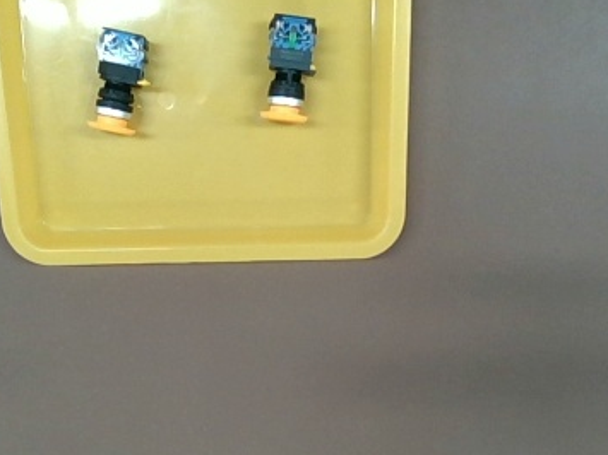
Give the depth of point (x=225, y=305) relative to the camera. Tell me briefly.
Looks like 0.587 metres.

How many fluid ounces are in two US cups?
16 fluid ounces

How far off is point (x=276, y=211) from whoever took this picture? Tell me briefly.
I'd say 0.580 metres.

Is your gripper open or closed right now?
I can't tell, because my gripper isn't visible in this view.

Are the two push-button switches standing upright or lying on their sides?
Lying on their sides

From where this photo was taken, how far away is the tray at (x=4, y=197)? Tell me briefly.
0.535 metres, roughly.

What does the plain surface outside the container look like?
A plain grey-brown surface

